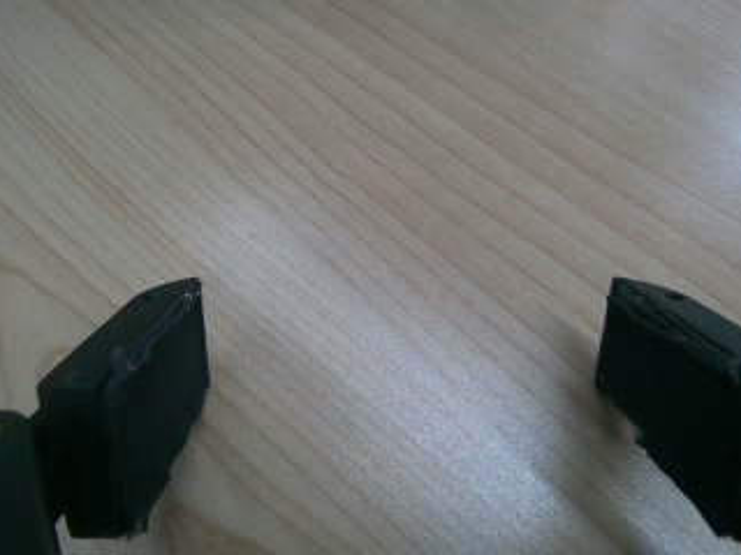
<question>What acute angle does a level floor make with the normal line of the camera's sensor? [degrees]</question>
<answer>62 deg</answer>
